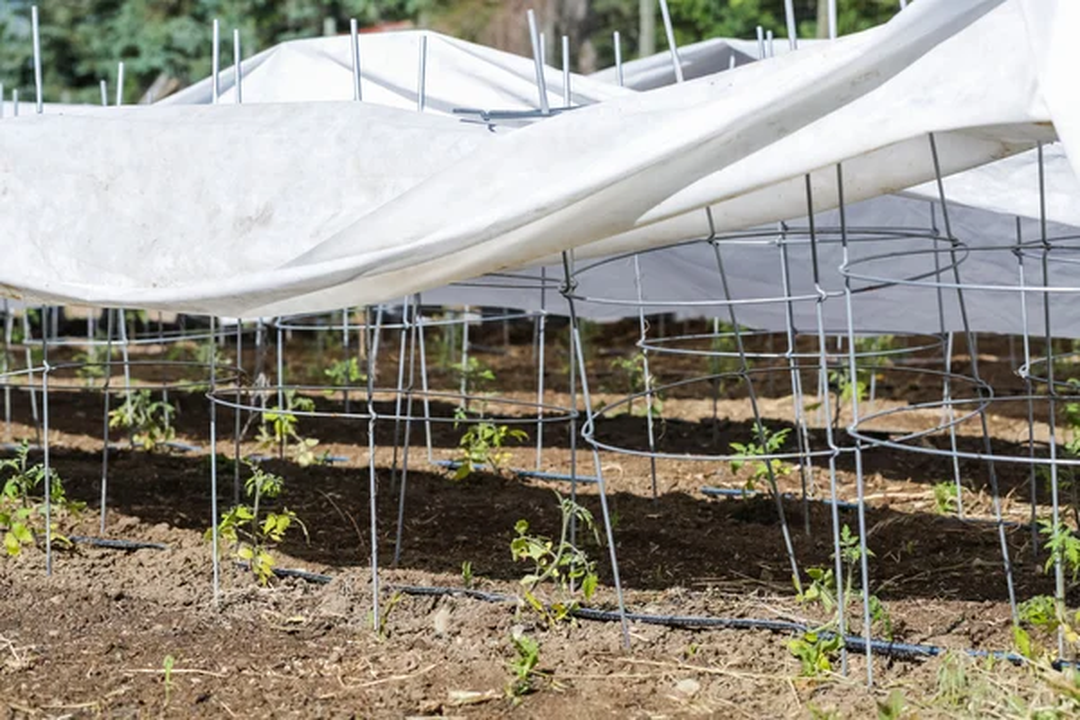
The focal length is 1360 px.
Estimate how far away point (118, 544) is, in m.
4.553
